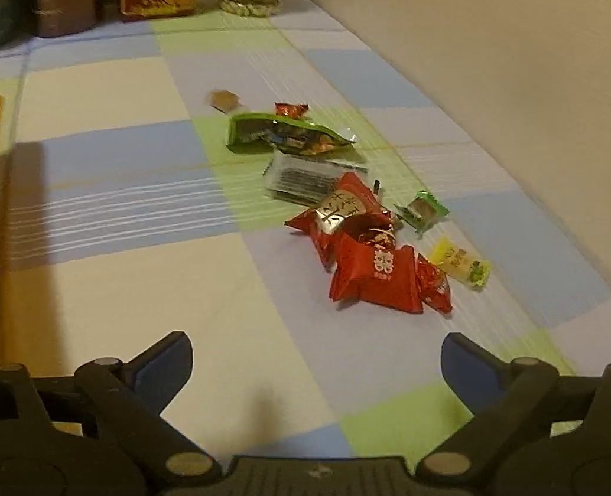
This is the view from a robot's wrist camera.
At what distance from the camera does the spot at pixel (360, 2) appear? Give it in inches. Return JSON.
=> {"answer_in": 22.9}
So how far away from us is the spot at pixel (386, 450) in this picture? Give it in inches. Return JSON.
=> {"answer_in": 8.7}
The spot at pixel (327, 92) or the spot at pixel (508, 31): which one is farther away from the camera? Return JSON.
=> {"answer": "spot at pixel (327, 92)"}
